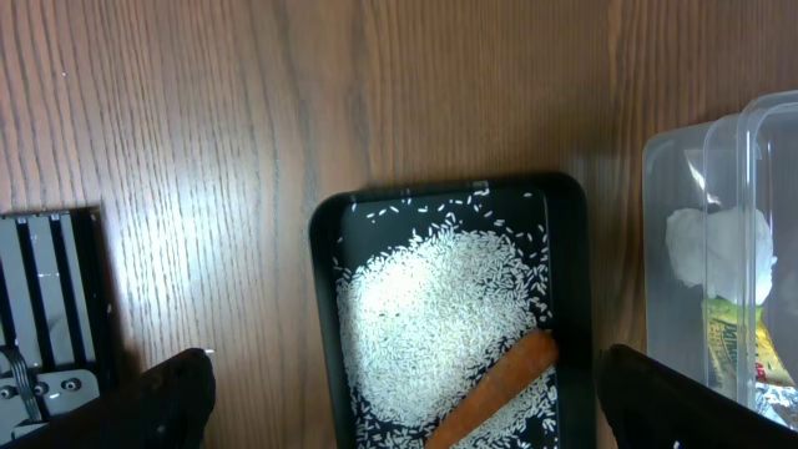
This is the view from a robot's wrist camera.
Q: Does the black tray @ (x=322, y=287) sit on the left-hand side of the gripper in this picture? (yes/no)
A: yes
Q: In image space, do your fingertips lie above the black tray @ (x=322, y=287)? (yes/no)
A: No.
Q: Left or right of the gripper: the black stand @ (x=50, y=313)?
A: Pretty sure it's left.
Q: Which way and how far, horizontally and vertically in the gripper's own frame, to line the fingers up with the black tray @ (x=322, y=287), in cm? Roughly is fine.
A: Go 6 centimeters left and 10 centimeters down.
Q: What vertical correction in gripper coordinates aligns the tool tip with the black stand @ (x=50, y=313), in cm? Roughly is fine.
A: Go 10 centimeters down.
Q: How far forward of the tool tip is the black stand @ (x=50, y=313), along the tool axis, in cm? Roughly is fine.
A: Something like 14 centimeters.
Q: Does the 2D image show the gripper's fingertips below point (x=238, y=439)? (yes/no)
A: No.
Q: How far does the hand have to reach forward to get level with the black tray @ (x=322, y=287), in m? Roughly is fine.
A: Roughly 0.17 meters.
